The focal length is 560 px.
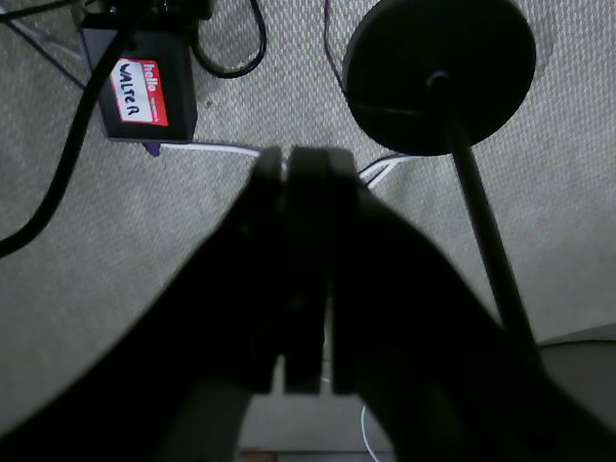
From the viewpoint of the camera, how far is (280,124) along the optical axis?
699 mm

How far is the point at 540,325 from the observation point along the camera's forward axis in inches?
39.14

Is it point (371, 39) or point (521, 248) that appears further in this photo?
point (521, 248)

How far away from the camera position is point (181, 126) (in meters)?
0.606

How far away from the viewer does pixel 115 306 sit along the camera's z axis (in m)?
0.957

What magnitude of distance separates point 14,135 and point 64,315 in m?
0.367

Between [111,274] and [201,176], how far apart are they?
25.9 cm

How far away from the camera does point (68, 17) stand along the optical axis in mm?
614

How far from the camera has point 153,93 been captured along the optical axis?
580 mm

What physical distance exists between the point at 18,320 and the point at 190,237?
0.380 meters

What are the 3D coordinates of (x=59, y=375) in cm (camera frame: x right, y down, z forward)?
(-48.4, 28.3, 109.8)

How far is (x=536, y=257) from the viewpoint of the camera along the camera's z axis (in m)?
0.871

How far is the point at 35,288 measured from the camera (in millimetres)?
924

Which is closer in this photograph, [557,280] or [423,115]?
[423,115]

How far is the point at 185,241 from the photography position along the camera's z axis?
2.809ft

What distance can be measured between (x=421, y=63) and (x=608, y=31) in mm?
211

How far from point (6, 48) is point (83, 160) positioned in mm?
162

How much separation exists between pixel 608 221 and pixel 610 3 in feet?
1.124

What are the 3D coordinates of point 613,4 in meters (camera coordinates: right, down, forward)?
(0.324, -0.240, 0.593)

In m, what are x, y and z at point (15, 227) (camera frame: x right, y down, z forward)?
(-0.431, -0.004, 0.835)

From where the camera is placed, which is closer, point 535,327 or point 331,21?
point 331,21
